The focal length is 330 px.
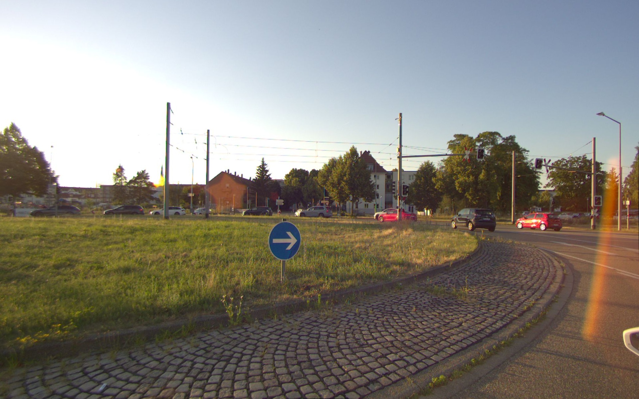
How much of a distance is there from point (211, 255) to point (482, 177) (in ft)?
142

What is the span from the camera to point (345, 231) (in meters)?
14.4

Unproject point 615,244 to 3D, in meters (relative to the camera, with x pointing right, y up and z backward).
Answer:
(12.93, -1.79, -14.45)

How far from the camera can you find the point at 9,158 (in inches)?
2149

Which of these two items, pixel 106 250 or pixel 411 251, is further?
pixel 411 251

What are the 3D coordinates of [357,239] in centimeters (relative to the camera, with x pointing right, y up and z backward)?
(124, -126, -1145)

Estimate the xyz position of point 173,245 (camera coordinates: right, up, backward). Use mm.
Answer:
(-3686, -1037, -8136)

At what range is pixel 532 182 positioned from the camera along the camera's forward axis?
190 feet

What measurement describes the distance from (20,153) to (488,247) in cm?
7124

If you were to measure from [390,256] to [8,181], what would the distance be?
241ft

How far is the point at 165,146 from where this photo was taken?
2438cm

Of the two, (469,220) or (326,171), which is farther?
(326,171)

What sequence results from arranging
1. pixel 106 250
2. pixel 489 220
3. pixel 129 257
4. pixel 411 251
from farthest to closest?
pixel 489 220
pixel 411 251
pixel 106 250
pixel 129 257

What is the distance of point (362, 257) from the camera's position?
7.40m

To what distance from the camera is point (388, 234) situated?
13306 millimetres

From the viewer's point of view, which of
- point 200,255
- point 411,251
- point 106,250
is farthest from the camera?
point 411,251

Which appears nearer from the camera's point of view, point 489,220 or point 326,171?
point 489,220

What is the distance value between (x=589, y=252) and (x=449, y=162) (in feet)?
120

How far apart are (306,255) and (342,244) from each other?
98.1 inches

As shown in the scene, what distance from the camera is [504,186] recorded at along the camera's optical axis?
5703 cm

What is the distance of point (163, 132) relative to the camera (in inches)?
956

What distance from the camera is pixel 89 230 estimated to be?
11007 mm

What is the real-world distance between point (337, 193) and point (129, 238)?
50.2 meters
